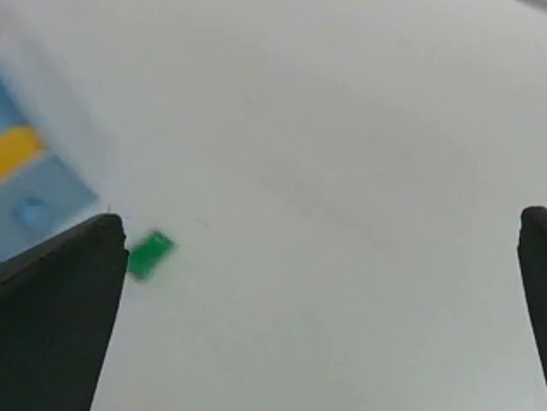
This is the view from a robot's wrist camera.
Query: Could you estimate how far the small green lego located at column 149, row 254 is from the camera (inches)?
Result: That's 18.1 inches.
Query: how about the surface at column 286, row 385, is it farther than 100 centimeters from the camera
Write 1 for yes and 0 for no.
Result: 0
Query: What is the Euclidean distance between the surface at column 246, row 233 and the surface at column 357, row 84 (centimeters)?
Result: About 13.2 centimeters, straight-line.
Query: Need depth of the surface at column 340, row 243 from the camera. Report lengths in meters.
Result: It's about 0.441 meters away.
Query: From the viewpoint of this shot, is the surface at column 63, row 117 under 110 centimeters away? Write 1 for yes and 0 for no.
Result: 1
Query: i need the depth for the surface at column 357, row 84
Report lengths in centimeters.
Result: About 48.2 centimeters.
